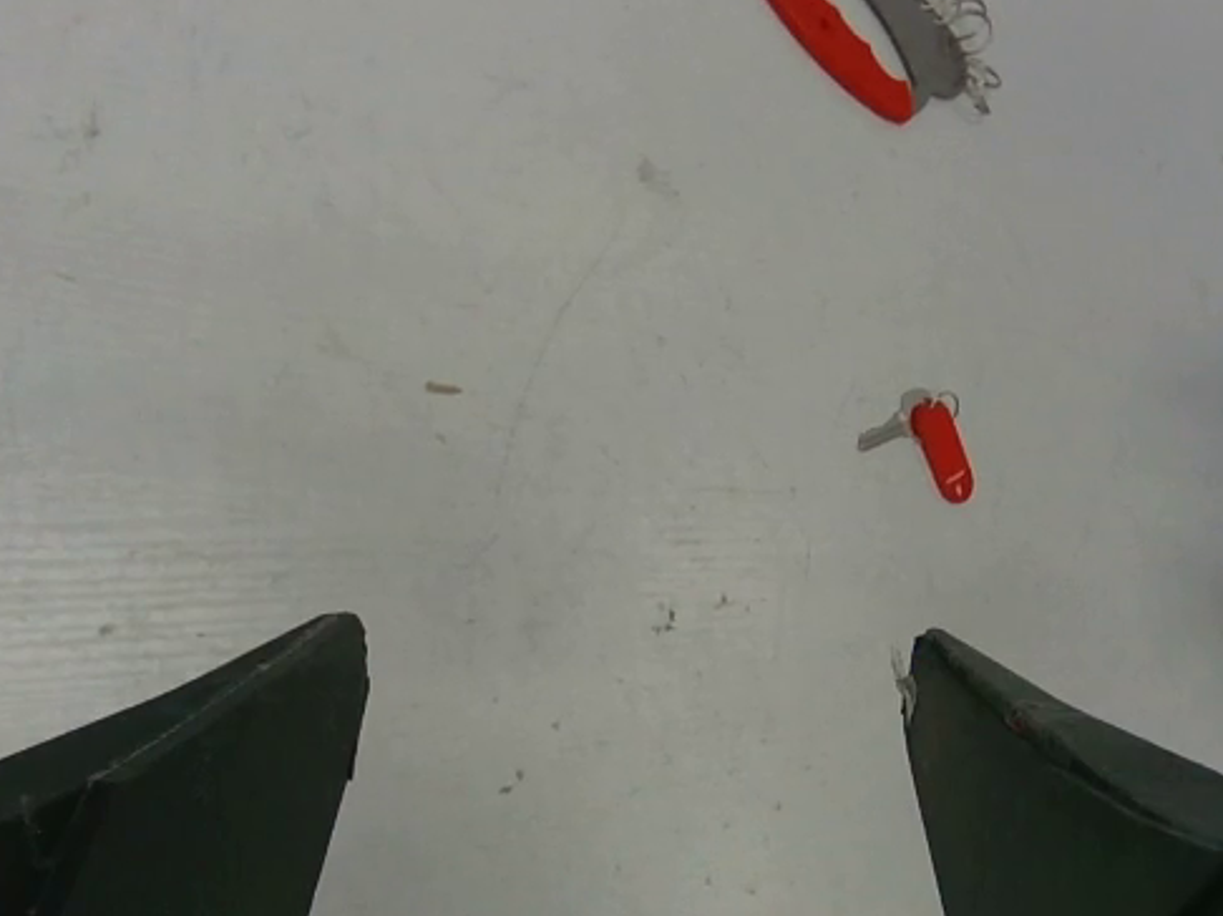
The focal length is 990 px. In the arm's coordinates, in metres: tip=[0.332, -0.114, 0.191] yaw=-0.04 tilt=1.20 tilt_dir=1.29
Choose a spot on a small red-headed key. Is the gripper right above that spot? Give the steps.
Small red-headed key: pixel (924, 416)
Going straight down, the gripper lands at: (346, 708)
Error right in the image ≈ 0.238 m
Error up in the image ≈ 0.139 m
Image right, in the arm's axes = (cos(yaw), sin(yaw)) = (cos(-0.04), sin(-0.04)) = (0.999, -0.040)
Image up, in the arm's axes = (-sin(yaw), cos(yaw)) = (0.040, 0.999)
Move = error right × image right + error up × image up = 0.238 × (0.999, -0.040) + 0.139 × (0.040, 0.999) = (0.243, 0.129) m
New position = tip + move = (0.332, -0.114) + (0.243, 0.129) = (0.575, 0.015) m
Length of the move = √(0.243² + 0.129²) = 0.275 m
Lined up (within 0.02 m)? 0.275 ≥ 0.02, so no
